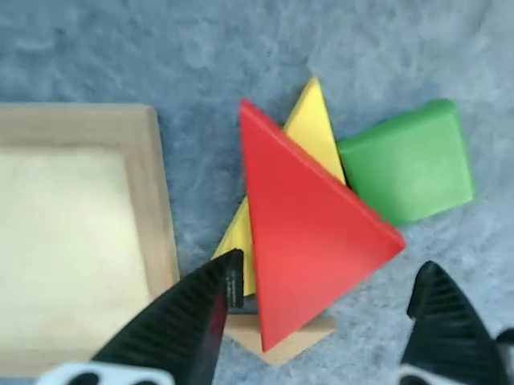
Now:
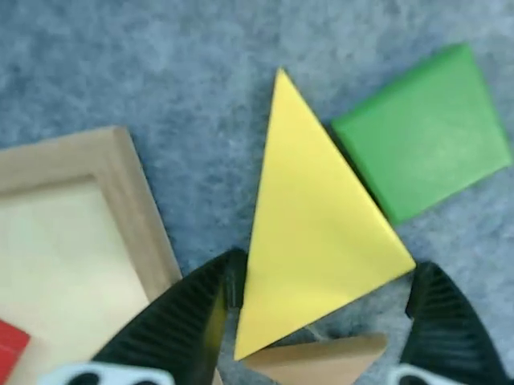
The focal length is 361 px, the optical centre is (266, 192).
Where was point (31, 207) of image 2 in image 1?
[48, 159]
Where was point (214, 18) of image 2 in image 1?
[256, 32]
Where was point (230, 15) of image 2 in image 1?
[271, 33]
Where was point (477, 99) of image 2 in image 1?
[454, 149]
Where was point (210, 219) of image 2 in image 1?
[212, 200]
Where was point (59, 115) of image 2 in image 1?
[93, 82]
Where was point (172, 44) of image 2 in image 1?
[214, 45]
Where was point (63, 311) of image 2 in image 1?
[56, 257]
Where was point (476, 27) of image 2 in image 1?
[468, 90]
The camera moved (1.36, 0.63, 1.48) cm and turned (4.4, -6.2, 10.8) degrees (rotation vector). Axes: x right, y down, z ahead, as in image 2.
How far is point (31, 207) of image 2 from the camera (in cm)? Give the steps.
Match in image 1: (48, 159)
Lens distortion: small
With the camera's turn undone = (48, 159) rotated by (-4.4, 6.2, -10.8) degrees = (98, 223)
Parallax in x = 98 − 31 = 67 px
Pixels from centre = 98 − 266 = -168 px
Depth = (focal length × move right − pixels from centre × move ahead) / parallax = (361 × 1.36 − (-168) × 1.48) / 67 = (490.96 − (-248.64)) / 67 = 739.6 / 67 = 11.0 cm
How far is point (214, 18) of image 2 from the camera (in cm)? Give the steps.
Match in image 1: (256, 32)
Lens distortion: small
With the camera's turn undone = (256, 32) rotated by (-4.4, 6.2, -10.8) degrees = (268, 65)
Parallax in x = 268 − 214 = 54 px
Pixels from centre = 268 − 266 = 2 px
Depth = (focal length × move right − pixels from centre × move ahead) / parallax = (361 × 1.36 − 2 × 1.48) / 54 = (490.96 − 2.96) / 54 = 488 / 54 = 9.0 cm
